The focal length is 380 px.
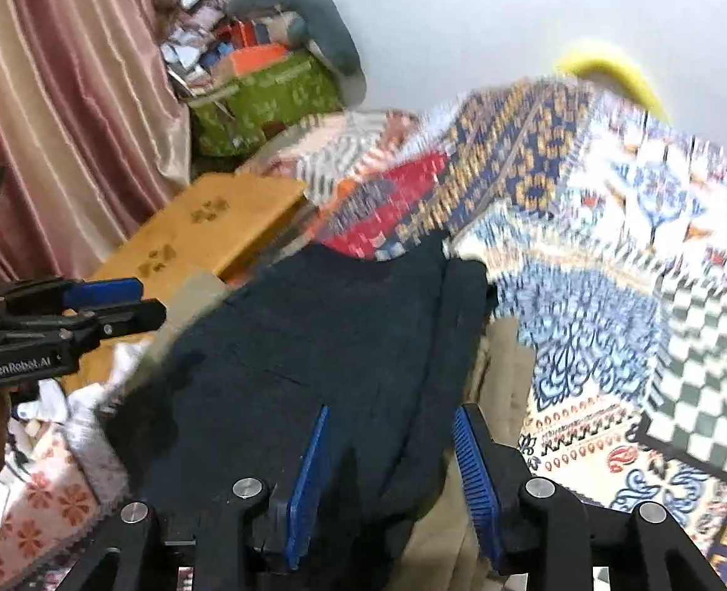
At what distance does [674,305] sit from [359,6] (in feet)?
4.781

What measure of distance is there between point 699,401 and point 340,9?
158.4 cm

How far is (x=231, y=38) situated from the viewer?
1.209 meters

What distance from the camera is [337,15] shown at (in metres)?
1.149

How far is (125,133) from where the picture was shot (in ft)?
3.992

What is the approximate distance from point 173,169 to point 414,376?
1.554 meters

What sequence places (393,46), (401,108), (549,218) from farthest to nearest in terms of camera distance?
(401,108)
(393,46)
(549,218)

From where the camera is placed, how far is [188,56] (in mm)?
1274

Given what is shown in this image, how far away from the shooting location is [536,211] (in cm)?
32.0

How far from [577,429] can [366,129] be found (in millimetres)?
759

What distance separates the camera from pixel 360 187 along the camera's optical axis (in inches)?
18.84

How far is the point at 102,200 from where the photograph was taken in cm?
121.0

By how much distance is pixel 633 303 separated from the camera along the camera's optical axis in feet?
0.635

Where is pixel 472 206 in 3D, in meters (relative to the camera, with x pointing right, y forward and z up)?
(0.098, 0.335, 0.082)

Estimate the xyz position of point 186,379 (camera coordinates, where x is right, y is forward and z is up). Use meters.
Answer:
(-0.113, 0.223, -0.051)

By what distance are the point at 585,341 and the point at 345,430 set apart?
14.0 cm

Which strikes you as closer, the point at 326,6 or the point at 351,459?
the point at 351,459

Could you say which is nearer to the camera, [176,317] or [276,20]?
[176,317]

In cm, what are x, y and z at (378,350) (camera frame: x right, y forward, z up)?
(0.7, 19.0, -2.7)

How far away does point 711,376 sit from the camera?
149mm

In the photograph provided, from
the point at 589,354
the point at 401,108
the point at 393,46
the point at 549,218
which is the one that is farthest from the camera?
the point at 401,108

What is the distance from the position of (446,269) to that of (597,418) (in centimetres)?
12.0

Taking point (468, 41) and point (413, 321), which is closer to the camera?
point (413, 321)
